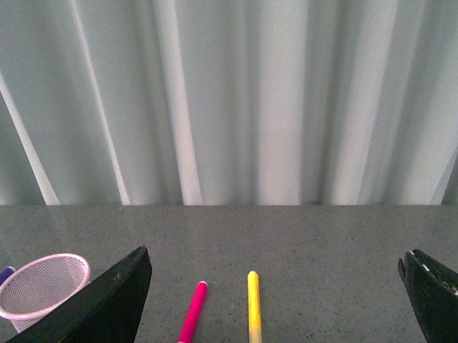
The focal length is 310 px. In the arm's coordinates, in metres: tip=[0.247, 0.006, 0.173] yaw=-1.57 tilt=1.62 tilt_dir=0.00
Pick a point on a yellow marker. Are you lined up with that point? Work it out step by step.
Yellow marker: pixel (253, 314)
Spot straight below the gripper: below the image
Error right in the image ≈ -0.008 m
Error up in the image ≈ 0.199 m
Image right, in the arm's axes = (cos(yaw), sin(yaw)) = (cos(-1.57), sin(-1.57)) = (0.001, -1.000)
Image up, in the arm's axes = (-sin(yaw), cos(yaw)) = (1.000, 0.001)
Move = error right × image right + error up × image up = -0.008 × (0.001, -1.000) + 0.199 × (1.000, 0.001) = (0.199, 0.008) m
Target = tip + move = (0.247, 0.006) + (0.199, 0.008) = (0.446, 0.014) m
Distance to move = √(0.199² + 0.008²) = 0.199 m
Lined up (within 0.02 m)? 0.199 ≥ 0.02, so no
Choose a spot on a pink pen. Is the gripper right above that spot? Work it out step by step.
Pink pen: pixel (190, 316)
Spot straight below the gripper: below the image
Error right in the image ≈ -0.089 m
Error up in the image ≈ 0.198 m
Image right, in the arm's axes = (cos(yaw), sin(yaw)) = (cos(-1.57), sin(-1.57)) = (0.001, -1.000)
Image up, in the arm's axes = (-sin(yaw), cos(yaw)) = (1.000, 0.001)
Move = error right × image right + error up × image up = -0.089 × (0.001, -1.000) + 0.198 × (1.000, 0.001) = (0.198, 0.089) m
Target = tip + move = (0.247, 0.006) + (0.198, 0.089) = (0.445, 0.095) m
Distance to move = √(0.198² + 0.089²) = 0.217 m
Lined up (within 0.02 m)? 0.217 ≥ 0.02, so no
